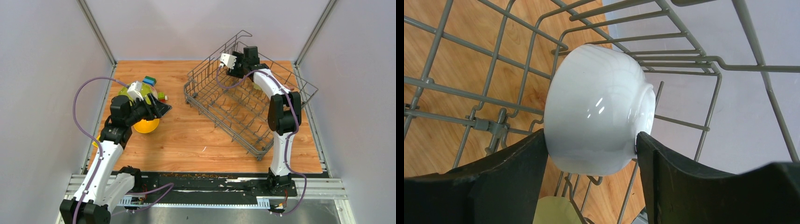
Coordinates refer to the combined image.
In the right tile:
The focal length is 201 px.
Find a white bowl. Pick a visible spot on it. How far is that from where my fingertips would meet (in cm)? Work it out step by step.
Where the fingertips would meet: pixel (591, 135), depth ≈ 14.9 cm
White bowl: pixel (597, 107), depth ≈ 12.2 cm
Forward = object depth - fingertip depth = 12.2 - 14.9 = -2.7 cm
Right of the fingertips ≈ 0.5 cm
Down from the fingertips ≈ -2.0 cm
Total distance = sqrt(forward^2 + right^2 + down^2) = sqrt((-2.7)^2 + 0.5^2 + (-2.0)^2) = 3.4 cm
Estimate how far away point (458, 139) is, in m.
0.203
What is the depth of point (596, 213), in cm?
37.2
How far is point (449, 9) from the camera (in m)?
0.149
